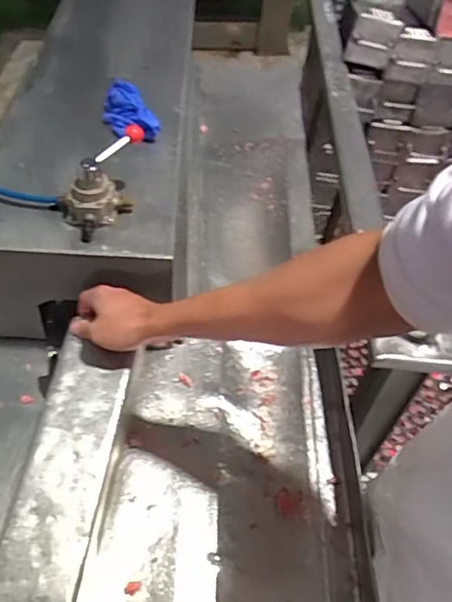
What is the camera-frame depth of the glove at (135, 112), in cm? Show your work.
Opposite edges: (113, 80), (154, 141)
Physical size across the line of sight ≈ 11.7 cm
Size in pixels = √((154 − 113)² + (141 − 80)²) = 73 px
Focal length ≈ 550 px
Depth = focal length × physical size / size in pixels = 550 × 11.7 / 73 = 88.2 cm
